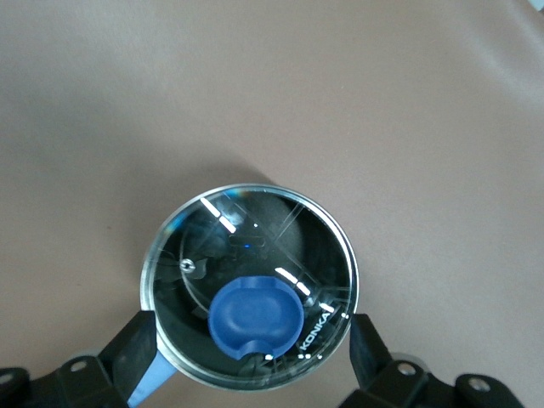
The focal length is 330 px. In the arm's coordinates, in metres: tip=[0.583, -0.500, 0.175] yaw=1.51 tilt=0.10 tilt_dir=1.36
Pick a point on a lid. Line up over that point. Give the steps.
Lid: at (250, 286)
Going straight down, the gripper lands at: (251, 295)
Offset right in the image ~ 0.000 m
Offset up in the image ~ 0.008 m
Image right, in the arm's axes = (cos(yaw), sin(yaw)) = (cos(1.51), sin(1.51)) = (0.061, 0.998)
Image up, in the arm's axes = (-sin(yaw), cos(yaw)) = (-0.998, 0.061)
Move = offset right * image right + offset up * image up = 0.000 * (0.061, 0.998) + 0.008 * (-0.998, 0.061) = (-0.008, 0.000) m
New position = tip + move = (0.583, -0.500) + (-0.008, 0.000) = (0.575, -0.500) m
Length of the move = sqrt((-0.008)**2 + 0.000**2) = 0.008 m
Lined up to begin with (within 0.02 m)? 0.008 < 0.02, so yes
